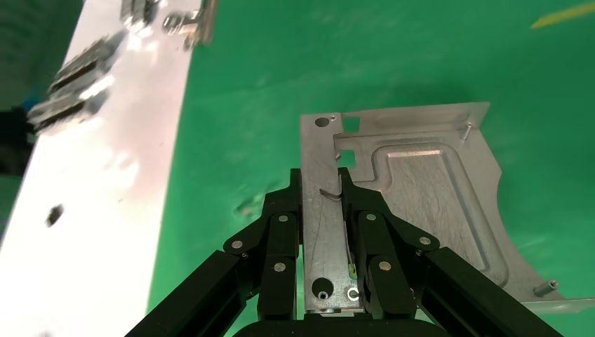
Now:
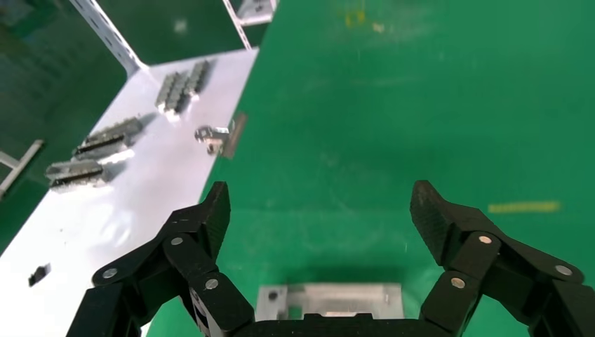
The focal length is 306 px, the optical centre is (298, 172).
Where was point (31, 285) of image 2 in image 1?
[49, 226]
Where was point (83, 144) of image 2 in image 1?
[58, 81]
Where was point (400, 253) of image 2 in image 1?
[423, 99]
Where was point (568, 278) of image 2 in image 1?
on the gripper
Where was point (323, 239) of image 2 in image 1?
[328, 104]
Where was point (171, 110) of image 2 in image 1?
[140, 21]
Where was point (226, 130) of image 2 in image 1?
[199, 13]
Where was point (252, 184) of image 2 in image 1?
[238, 64]
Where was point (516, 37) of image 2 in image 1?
out of view
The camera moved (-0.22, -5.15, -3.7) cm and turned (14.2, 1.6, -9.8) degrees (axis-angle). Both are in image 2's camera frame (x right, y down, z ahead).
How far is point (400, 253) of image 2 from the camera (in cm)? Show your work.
In image 1: (423, 99)
Lens distortion: small
With the camera's turn undone = (423, 99) rotated by (-14.2, -1.6, 9.8) degrees = (415, 197)
Shift in y = 197 - 253 = -56 px
Pixels from centre = 197 - 172 = 25 px
Depth = (focal length * move down - pixels from centre * move ahead) / shift = (306 * (-5.15) - 25 * (-3.7)) / (-56) = (-1575.9 - (-92.5)) / (-56) = -1483.4 / (-56) = 26.5 cm
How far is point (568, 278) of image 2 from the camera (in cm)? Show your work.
In image 1: it moves with the camera, so can't triangulate
Estimated depth: about 9.0 cm
